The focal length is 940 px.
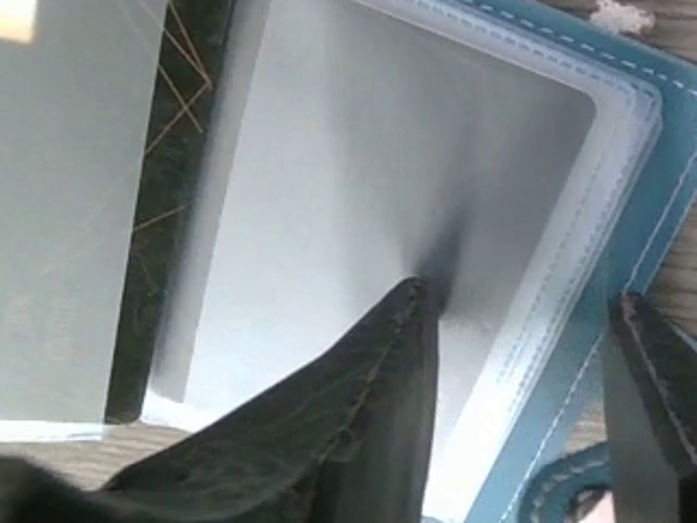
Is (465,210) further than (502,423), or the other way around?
(502,423)

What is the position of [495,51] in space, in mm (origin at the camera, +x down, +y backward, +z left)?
(-30, -132, -21)

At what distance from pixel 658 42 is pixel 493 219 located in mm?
37

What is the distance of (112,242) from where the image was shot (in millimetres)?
150

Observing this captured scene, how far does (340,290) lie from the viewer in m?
0.159

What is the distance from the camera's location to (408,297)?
138 mm

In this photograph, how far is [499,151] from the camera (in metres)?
0.139

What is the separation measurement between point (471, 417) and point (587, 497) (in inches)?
1.14

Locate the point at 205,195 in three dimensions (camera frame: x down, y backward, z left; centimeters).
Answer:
(-1.1, -15.5, 2.1)

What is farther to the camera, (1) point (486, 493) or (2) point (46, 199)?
(1) point (486, 493)

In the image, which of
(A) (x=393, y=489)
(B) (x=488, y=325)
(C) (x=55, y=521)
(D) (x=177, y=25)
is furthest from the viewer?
(B) (x=488, y=325)

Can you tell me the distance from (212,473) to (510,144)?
76mm

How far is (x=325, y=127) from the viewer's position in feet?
0.476

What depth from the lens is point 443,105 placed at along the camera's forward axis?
0.138 meters

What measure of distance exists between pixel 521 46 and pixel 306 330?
0.062 m

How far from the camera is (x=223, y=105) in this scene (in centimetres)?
14.7

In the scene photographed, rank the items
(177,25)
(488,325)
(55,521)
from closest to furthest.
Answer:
(55,521), (177,25), (488,325)

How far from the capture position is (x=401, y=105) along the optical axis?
0.459ft

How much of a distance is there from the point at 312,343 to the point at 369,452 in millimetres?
72

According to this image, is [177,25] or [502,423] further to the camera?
[502,423]

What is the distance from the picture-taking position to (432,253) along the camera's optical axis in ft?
0.497

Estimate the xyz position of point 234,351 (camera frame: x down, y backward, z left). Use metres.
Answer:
(0.015, -0.170, 0.019)

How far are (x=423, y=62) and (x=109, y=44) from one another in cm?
4.2
